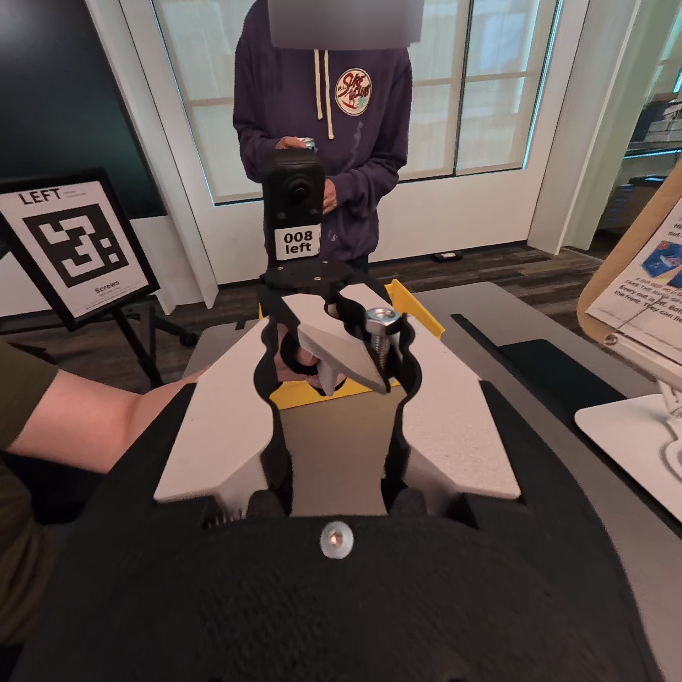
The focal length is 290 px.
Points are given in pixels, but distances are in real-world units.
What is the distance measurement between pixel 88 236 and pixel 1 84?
0.79m

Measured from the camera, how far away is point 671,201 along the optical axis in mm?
287

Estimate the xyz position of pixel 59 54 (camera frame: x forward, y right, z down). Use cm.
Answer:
(90.3, -88.7, -90.3)

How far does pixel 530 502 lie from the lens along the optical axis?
0.194 feet

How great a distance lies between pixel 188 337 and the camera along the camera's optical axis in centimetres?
196.2

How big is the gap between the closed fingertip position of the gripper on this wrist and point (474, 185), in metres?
3.28

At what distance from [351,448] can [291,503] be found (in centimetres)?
10.1

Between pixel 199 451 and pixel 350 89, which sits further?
pixel 350 89

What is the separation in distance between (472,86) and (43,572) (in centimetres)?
352.0

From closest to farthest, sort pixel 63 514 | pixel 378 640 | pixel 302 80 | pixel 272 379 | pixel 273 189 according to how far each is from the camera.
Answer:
pixel 378 640 < pixel 272 379 < pixel 273 189 < pixel 63 514 < pixel 302 80

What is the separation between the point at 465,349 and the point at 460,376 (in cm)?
48.9

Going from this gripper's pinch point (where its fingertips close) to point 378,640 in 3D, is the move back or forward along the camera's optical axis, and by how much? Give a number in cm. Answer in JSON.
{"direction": "back", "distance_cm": 11.2}

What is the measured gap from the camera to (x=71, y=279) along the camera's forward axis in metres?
0.65

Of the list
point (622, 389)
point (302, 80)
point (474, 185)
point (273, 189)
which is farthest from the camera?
point (474, 185)

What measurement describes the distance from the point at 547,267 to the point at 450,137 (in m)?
1.48

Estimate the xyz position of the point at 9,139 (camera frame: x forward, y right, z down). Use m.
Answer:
(0.976, -1.131, -0.688)

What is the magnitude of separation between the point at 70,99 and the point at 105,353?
1.58m

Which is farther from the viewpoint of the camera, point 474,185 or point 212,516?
point 474,185

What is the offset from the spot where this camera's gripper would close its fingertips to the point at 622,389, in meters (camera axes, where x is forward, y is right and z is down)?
(0.276, 0.423, 0.087)

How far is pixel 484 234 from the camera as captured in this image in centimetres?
304.1

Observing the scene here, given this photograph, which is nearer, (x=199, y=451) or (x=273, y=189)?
(x=199, y=451)

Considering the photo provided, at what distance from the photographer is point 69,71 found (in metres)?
0.92

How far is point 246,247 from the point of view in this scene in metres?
2.68

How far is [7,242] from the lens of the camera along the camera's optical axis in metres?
0.55

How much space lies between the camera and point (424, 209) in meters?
2.82

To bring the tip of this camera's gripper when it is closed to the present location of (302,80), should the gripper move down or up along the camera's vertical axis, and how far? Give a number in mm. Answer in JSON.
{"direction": "up", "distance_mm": 590}

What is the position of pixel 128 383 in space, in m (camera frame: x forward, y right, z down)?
(1.723, -1.282, 0.253)
